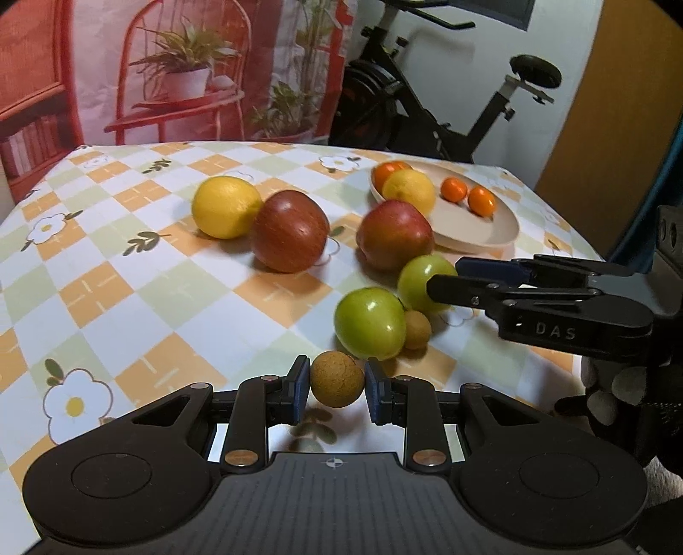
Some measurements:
**Is the point at (173, 186) nearer than 8 inches to the camera or not? Write 1 for yes and 0 for no.**
0

**How far from the camera would you say the point at (478, 434) is? (Unit: inches) Use a full sentence.**
Relative to the camera, the point at (478, 434) sits at a depth of 2.8 inches.

**What's the depth to the point at (430, 208)? (Unit: inches) Use a full sentence.**
Measured from the camera, the point at (430, 208) is 12.5 inches away.

**Measure how much further back the point at (192, 282) is relative to the point at (389, 425). (Unit: inches) Use a full sentence.**
Along the optical axis, the point at (192, 282) is offset behind the point at (389, 425) by 2.1 inches.

**Which is the closer of the two, the point at (243, 282) or the point at (376, 394)? Use a full sentence.**
Of the two, the point at (243, 282) and the point at (376, 394), the one nearest the camera is the point at (376, 394).

**What's the length of the vector from the point at (430, 208) to the point at (478, 434)? (Unit: inches) Use a full sentence.**
The real-world distance between the point at (430, 208) and the point at (478, 434) is approximately 11.1 inches.

